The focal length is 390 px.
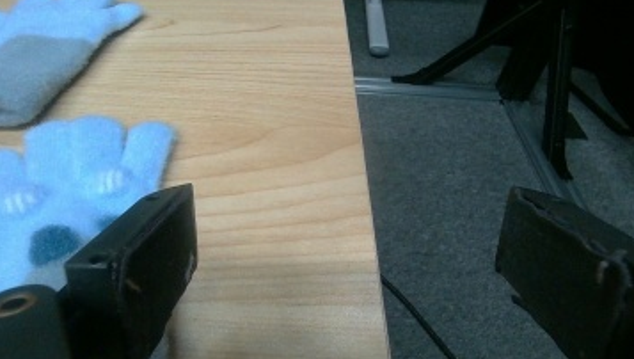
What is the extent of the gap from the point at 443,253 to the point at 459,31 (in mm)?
1075

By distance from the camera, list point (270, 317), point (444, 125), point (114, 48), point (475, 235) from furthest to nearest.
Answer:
point (444, 125) → point (475, 235) → point (114, 48) → point (270, 317)

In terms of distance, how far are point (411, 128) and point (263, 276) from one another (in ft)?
3.430

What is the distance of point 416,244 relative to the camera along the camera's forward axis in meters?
0.846

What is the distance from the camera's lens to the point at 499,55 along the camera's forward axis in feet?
4.619

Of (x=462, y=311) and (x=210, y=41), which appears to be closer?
(x=210, y=41)

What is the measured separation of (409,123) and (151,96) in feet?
3.316

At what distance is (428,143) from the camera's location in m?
1.079

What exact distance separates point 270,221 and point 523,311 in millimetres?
783

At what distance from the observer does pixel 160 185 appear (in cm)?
14.8

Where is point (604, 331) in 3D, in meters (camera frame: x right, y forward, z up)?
(0.047, 0.063, -0.025)

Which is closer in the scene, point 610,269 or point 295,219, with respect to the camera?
point 610,269

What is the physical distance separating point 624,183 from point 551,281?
123.9 centimetres

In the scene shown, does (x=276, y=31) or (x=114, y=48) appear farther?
(x=276, y=31)

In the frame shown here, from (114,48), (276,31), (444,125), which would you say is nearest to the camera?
(114,48)

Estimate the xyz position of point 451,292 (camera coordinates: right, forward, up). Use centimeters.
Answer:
(27.0, 77.3, -22.7)

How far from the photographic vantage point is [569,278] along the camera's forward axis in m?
0.070

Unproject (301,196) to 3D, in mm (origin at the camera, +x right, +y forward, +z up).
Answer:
(-6, 151, -7)

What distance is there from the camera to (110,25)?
21.4 cm

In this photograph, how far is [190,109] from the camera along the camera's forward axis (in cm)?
18.2

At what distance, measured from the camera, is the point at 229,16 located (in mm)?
247

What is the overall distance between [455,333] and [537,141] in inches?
26.29

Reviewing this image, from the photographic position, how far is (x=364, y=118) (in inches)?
44.48
